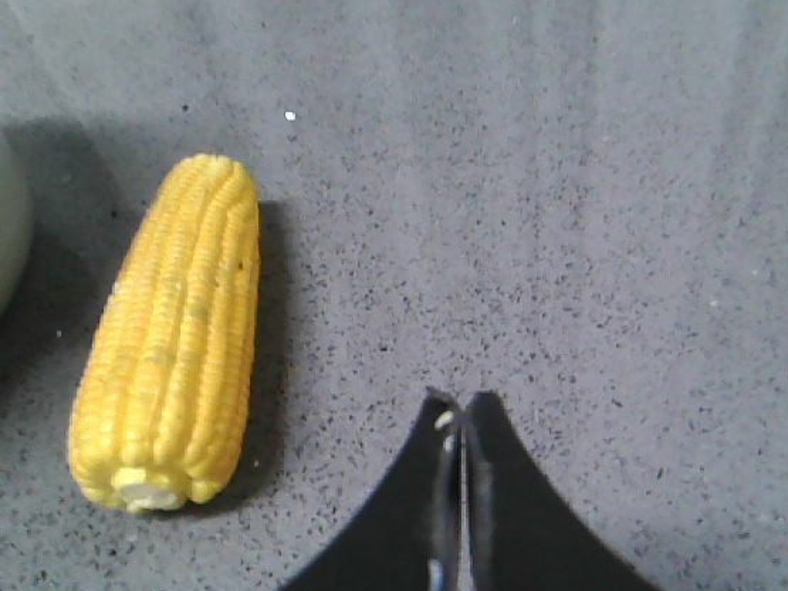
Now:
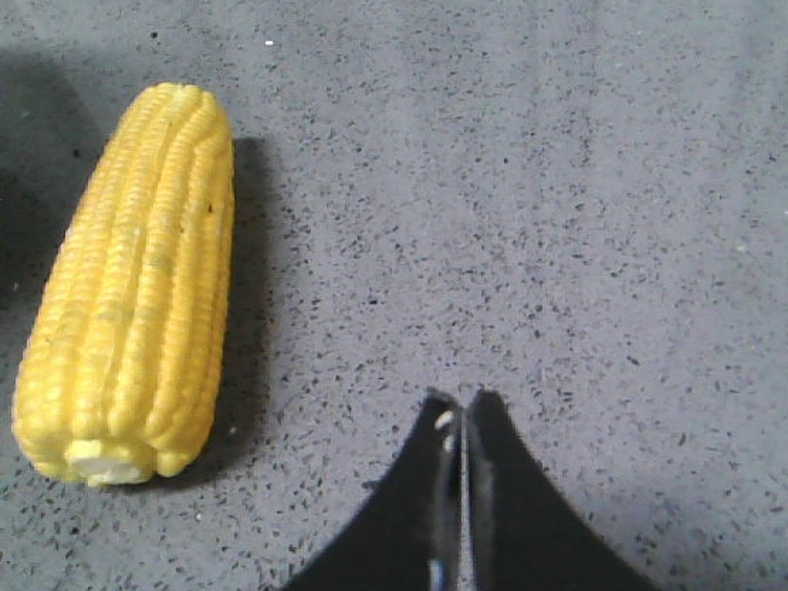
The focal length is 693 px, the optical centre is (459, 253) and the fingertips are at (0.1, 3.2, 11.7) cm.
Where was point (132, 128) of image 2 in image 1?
[172, 194]
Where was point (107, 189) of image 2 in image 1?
[151, 248]
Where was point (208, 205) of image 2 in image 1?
[238, 262]
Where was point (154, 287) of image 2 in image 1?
[193, 334]
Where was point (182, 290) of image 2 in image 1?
[217, 337]
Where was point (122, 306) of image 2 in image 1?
[166, 351]
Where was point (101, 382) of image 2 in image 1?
[148, 417]
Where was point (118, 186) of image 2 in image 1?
[161, 246]
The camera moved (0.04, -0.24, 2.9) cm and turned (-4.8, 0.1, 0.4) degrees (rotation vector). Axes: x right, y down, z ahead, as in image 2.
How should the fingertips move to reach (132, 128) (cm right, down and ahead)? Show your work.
Same point in image 1: (172, 194)
Lens distortion: small
Corrected for the turn = (172, 194) rotated by (4.8, -0.1, -0.4) degrees = (167, 137)
Shift in x = 167 - 132 = 35 px
Pixels from centre = 167 - 459 = -292 px
Depth = (focal length * move right - pixels from centre * move ahead) / shift = (693 * 0.04 - (-292) * 2.9) / 35 = (27.72 - (-846.8)) / 35 = 874.52 / 35 = 25.0 cm
Right of the camera = (x - centre x) * depth / focal length = (132 - 459) * 25.0 / 693 = -11.8 cm
Down from the camera = (y - centre y) * depth / focal length = (128 - 253) * 25.0 / 693 = -4.5 cm
From the fingertips = (right, down, depth) - fingertips = (-11.8, -4.5, 25.0) - (0.1, 3.2, 11.7) = (-11.9, -7.7, 13.3) cm
Between the fingers? no
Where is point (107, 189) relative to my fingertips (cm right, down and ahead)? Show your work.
Same point in image 1: (151, 248)
Lens distortion: small
Corrected for the turn = (151, 248) rotated by (4.8, -0.1, -0.4) degrees = (148, 192)
Shift in x = 148 - 107 = 41 px
Pixels from centre = 148 - 459 = -311 px
Depth = (focal length * move right - pixels from centre * move ahead) / shift = (693 * 0.04 - (-311) * 2.9) / 41 = (27.72 - (-901.9)) / 41 = 929.62 / 41 = 22.7 cm
Right of the camera = (x - centre x) * depth / focal length = (107 - 459) * 22.7 / 693 = -11.5 cm
Down from the camera = (y - centre y) * depth / focal length = (189 - 253) * 22.7 / 693 = -2.1 cm
From the fingertips = (right, down, depth) - fingertips = (-11.5, -2.1, 22.7) - (0.1, 3.2, 11.7) = (-11.6, -5.3, 11.0) cm
Between the fingers? no
